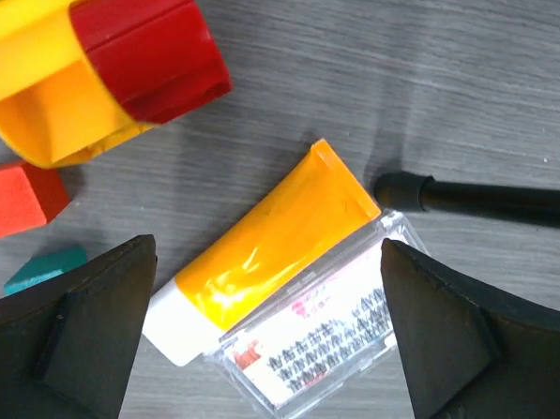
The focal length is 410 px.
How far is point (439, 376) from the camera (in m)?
0.096
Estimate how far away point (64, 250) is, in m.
0.181
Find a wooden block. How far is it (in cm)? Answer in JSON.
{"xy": [15, 198], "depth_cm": 14.8}
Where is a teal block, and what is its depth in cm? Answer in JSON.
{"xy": [46, 266], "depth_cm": 16.6}
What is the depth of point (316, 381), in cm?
21.8
